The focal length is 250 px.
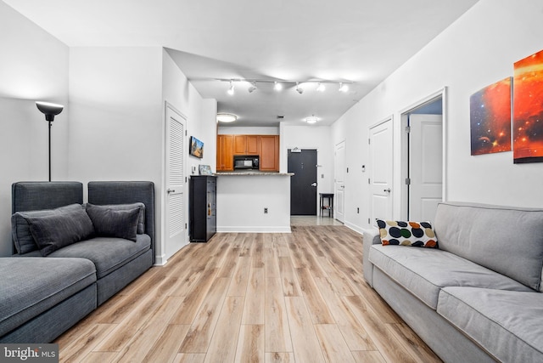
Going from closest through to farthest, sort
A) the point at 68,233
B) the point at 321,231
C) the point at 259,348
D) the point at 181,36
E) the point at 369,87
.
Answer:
the point at 259,348 → the point at 68,233 → the point at 181,36 → the point at 369,87 → the point at 321,231

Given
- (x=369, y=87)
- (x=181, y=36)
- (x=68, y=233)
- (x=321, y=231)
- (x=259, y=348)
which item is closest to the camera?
(x=259, y=348)

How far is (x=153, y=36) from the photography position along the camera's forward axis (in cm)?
282

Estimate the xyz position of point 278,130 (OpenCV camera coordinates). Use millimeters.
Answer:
(217, -1531, 7438)

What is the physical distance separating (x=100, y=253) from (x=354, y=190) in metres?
4.62

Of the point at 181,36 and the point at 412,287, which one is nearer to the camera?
the point at 412,287

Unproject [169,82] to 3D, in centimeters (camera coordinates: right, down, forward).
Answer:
(-134, -129, 325)

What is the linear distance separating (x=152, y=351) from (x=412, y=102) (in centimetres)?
371

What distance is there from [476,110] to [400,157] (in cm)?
136

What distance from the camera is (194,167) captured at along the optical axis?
4422 millimetres

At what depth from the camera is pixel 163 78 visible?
3.04 metres

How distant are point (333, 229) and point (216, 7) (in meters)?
4.40

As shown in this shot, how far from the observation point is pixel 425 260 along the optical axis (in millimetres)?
1754

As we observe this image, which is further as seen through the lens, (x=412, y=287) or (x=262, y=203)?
(x=262, y=203)

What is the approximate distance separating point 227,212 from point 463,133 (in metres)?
3.96

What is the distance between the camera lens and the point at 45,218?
79.7 inches

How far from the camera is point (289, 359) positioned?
1.40m

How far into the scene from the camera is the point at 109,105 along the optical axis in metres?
2.98

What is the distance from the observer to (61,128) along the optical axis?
2898 mm

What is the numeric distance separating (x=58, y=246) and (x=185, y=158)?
2.12 meters

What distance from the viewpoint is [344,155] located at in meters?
6.10

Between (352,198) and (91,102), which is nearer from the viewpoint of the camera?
(91,102)

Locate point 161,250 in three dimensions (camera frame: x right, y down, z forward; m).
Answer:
(-1.34, 0.84, 3.02)
